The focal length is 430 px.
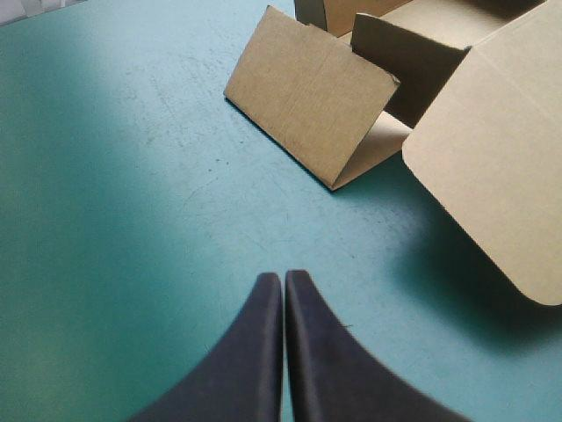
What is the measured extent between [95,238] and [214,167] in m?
0.12

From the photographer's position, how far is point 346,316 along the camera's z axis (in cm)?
28.5

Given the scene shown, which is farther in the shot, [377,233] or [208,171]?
[208,171]

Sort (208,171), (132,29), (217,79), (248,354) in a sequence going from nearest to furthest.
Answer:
(248,354)
(208,171)
(217,79)
(132,29)

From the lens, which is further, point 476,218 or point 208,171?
point 208,171

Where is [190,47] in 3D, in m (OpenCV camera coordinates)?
(-0.108, -0.175, 0.538)

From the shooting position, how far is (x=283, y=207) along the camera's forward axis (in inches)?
13.85

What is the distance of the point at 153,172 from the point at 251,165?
90mm

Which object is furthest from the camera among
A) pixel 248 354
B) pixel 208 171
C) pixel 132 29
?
pixel 132 29

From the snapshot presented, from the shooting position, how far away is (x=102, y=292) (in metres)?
0.32

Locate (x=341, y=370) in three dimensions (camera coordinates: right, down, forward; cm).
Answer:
(1.0, 3.0, 7.1)

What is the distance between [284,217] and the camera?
1.131 feet

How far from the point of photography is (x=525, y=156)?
0.22m

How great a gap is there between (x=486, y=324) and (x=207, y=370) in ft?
0.82

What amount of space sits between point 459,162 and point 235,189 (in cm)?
18.9

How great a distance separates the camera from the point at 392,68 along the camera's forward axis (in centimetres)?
32.7

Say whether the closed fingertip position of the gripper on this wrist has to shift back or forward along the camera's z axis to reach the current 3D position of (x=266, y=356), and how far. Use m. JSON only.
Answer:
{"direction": "back", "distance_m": 0.043}

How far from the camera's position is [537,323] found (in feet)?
0.89

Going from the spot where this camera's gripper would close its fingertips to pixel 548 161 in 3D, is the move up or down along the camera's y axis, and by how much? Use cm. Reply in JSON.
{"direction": "up", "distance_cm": 4.5}

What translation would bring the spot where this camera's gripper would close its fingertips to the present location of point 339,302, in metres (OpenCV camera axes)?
(0.040, 0.045, 0.172)

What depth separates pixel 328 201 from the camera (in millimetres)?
351

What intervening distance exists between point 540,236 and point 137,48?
1.626ft

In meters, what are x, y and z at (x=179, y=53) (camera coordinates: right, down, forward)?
(-0.119, -0.166, 0.533)

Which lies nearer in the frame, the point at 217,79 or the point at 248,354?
the point at 248,354

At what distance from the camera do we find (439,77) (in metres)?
0.29

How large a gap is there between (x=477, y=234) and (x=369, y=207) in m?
0.11

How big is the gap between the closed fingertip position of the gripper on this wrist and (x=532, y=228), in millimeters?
159
